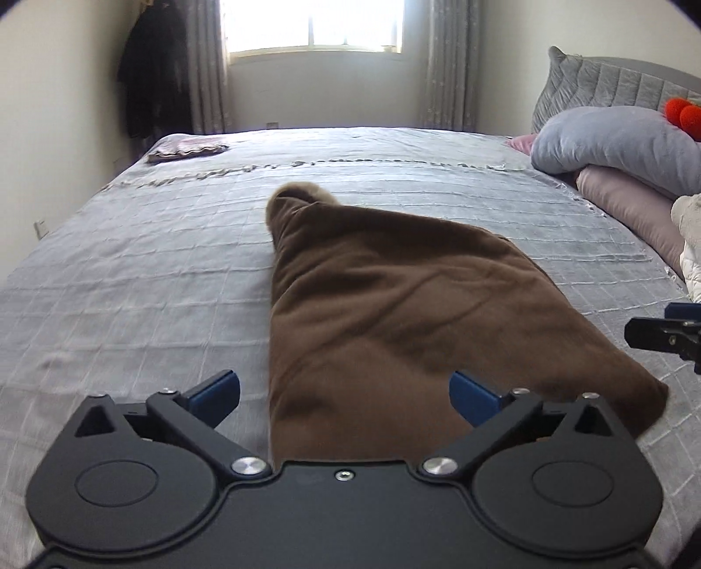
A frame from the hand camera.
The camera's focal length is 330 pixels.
Q1. Determine whether the spot at (x=315, y=297) or the grey quilted bedspread at (x=131, y=280) is closer to the camera.
[A] the grey quilted bedspread at (x=131, y=280) [B] the spot at (x=315, y=297)
A1. B

Q2. Say the depth of the pale fuzzy cuff at (x=274, y=208).
[A] 42 cm [B] 86 cm
A2. A

Q3. Tell me the distance from the viewpoint to the spot at (x=341, y=433).
[A] 16 cm [B] 29 cm
A3. A

Q4. How far away does the spot at (x=588, y=185) sit from the point where this was shot?
[A] 75 cm [B] 106 cm
A4. A

Q5. How much is the distance from the spot at (x=341, y=433) to the spot at (x=280, y=380)?
[A] 4 cm [B] 7 cm [C] 2 cm
A5. B

Q6. Give the depth of the spot at (x=116, y=282) relative to the camera.
[A] 40 cm [B] 13 cm [C] 23 cm [D] 8 cm
A6. A

